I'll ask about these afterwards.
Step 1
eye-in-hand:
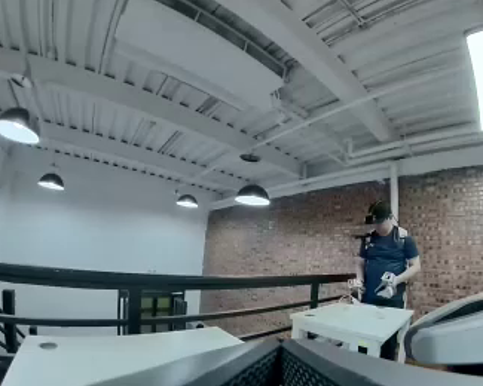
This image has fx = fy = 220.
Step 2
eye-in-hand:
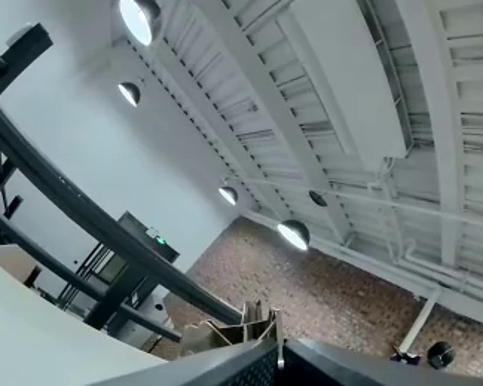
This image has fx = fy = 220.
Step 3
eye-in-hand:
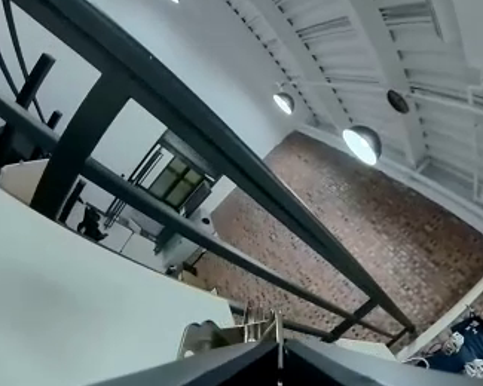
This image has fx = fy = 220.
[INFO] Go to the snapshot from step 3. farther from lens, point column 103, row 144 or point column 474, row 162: point column 103, row 144
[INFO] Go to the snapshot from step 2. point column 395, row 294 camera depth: 8.5 feet
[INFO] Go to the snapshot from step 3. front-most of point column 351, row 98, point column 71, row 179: point column 71, row 179
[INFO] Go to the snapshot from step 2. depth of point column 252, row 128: 13.3 feet
